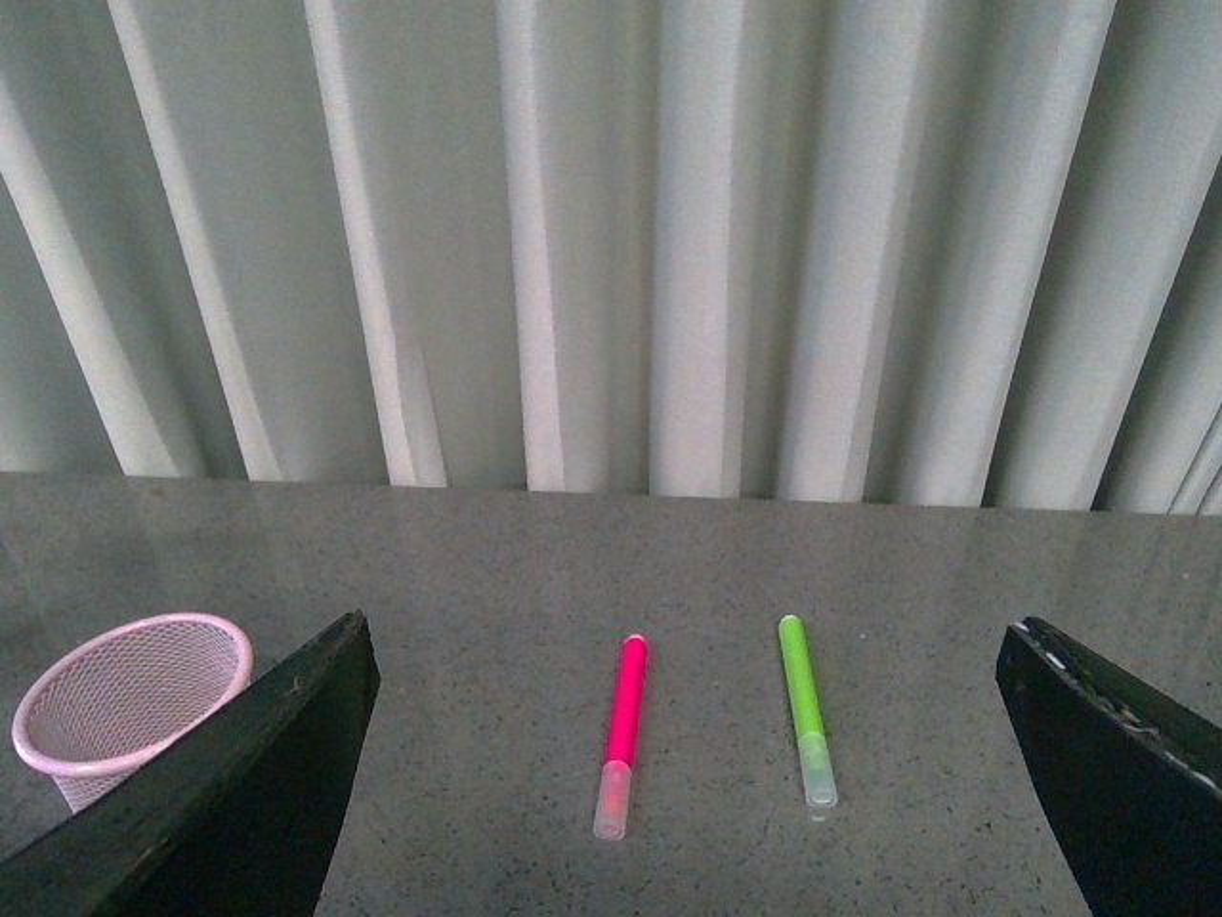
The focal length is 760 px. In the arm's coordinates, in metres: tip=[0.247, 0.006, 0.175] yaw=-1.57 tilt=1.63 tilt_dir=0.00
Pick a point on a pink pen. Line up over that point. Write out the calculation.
Pink pen: pixel (631, 686)
Going straight down, the gripper lands: below the picture
Error right in the picture ≈ -0.005 m
Error up in the picture ≈ 0.257 m
Picture right, in the arm's axes = (cos(yaw), sin(yaw)) = (cos(-1.57), sin(-1.57)) = (0.001, -1.000)
Picture up, in the arm's axes = (-sin(yaw), cos(yaw)) = (1.000, 0.001)
Move = error right × picture right + error up × picture up = -0.005 × (0.001, -1.000) + 0.257 × (1.000, 0.001) = (0.257, 0.005) m
New position = tip + move = (0.247, 0.006) + (0.257, 0.005) = (0.504, 0.011) m
Length of the move = √(0.257² + 0.005²) = 0.257 m
Lined up to begin with (within 0.02 m)? 0.257 ≥ 0.02, so no
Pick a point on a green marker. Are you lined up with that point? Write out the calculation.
Green marker: pixel (804, 702)
Going straight down, the gripper lands: below the picture
Error right in the picture ≈ 0.094 m
Error up in the picture ≈ 0.247 m
Picture right, in the arm's axes = (cos(yaw), sin(yaw)) = (cos(-1.57), sin(-1.57)) = (0.001, -1.000)
Picture up, in the arm's axes = (-sin(yaw), cos(yaw)) = (1.000, 0.001)
Move = error right × picture right + error up × picture up = 0.094 × (0.001, -1.000) + 0.247 × (1.000, 0.001) = (0.247, -0.094) m
New position = tip + move = (0.247, 0.006) + (0.247, -0.094) = (0.494, -0.088) m
Length of the move = √(0.247² + (-0.094)²) = 0.264 m
Lined up (within 0.02 m)? 0.264 ≥ 0.02, so no
